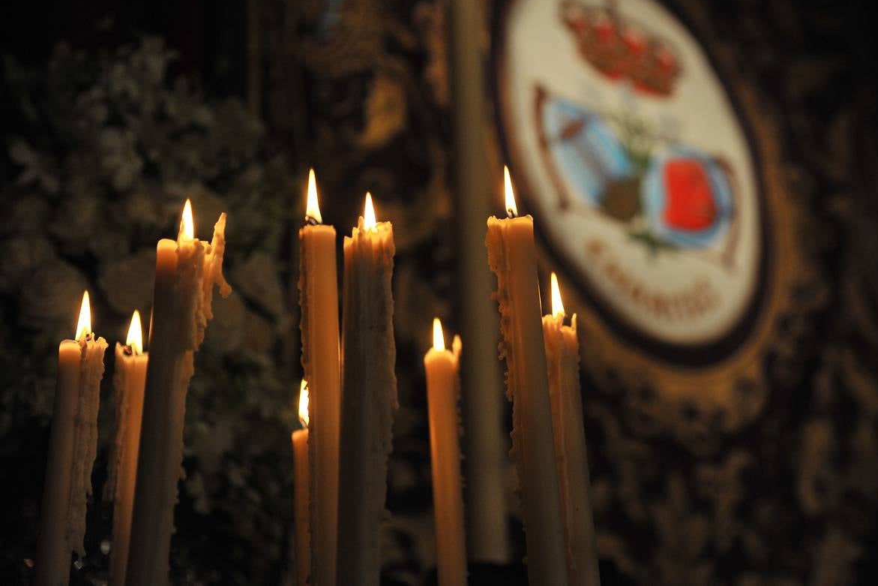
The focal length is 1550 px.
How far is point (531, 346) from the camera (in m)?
1.385
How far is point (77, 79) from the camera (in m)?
1.959
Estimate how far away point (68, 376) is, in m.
1.443
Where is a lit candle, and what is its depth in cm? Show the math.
Location: (528, 389)
Edges: (504, 169), (549, 583)
Size in pixels = sqrt((549 - 504)**2 + (583 - 169)**2) = 416 px
True size ~ 37.0 cm
Depth = focal length * true size / size in pixels = 1550 * 37.0 / 416 = 137.9 cm
